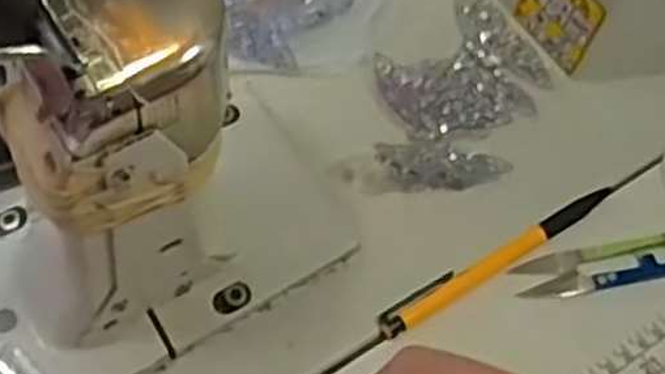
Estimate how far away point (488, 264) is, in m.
0.448
